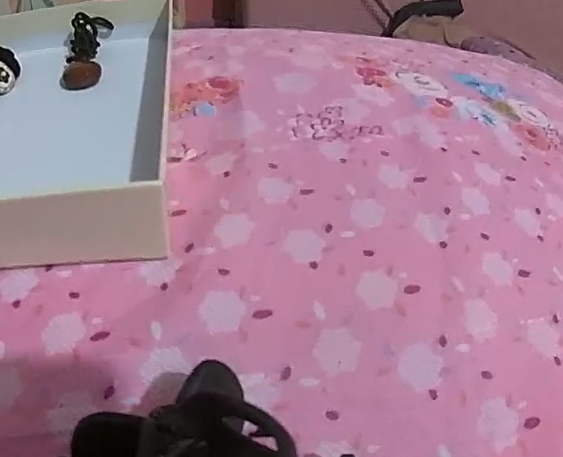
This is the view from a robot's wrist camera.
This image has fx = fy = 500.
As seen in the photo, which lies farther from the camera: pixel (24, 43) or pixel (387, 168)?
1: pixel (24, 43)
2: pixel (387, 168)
1
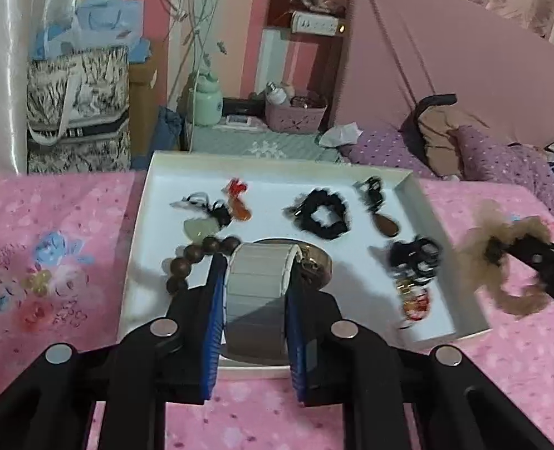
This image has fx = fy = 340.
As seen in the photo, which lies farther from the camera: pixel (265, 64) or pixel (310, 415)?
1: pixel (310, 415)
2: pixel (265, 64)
2
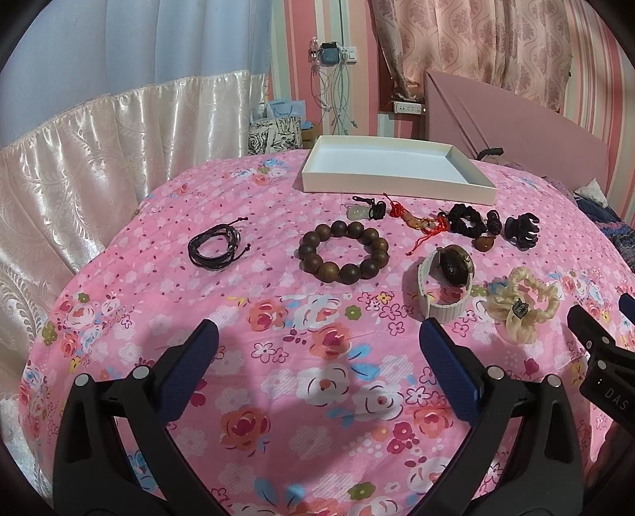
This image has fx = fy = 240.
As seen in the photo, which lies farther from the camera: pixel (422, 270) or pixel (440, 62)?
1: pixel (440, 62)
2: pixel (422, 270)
1
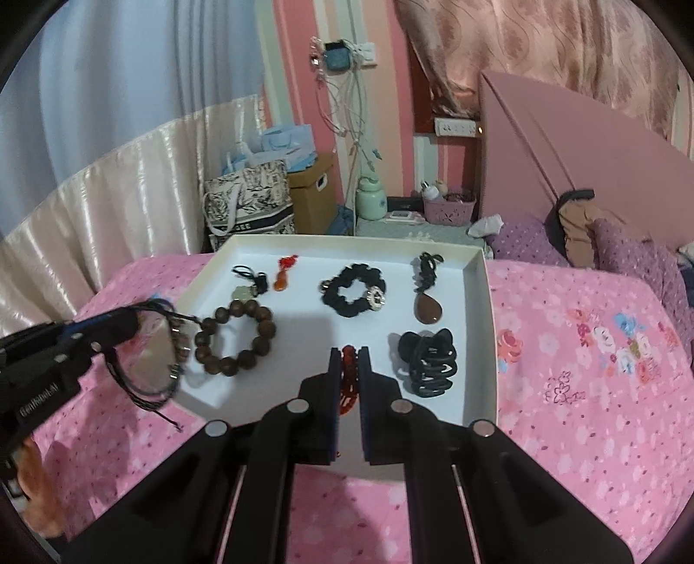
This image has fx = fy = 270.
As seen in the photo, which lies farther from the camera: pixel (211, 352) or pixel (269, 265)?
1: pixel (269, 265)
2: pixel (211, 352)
1
